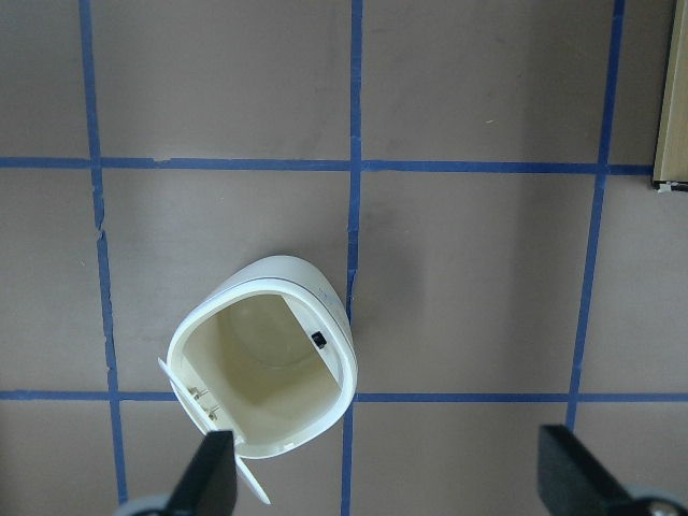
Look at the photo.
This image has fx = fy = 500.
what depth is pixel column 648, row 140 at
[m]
0.474
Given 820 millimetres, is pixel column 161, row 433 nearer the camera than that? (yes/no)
Yes.
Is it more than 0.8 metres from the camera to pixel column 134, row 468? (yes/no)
No.
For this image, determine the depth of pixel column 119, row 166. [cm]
47.0
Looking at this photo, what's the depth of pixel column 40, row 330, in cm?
50.2
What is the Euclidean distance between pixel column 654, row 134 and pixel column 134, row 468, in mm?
626
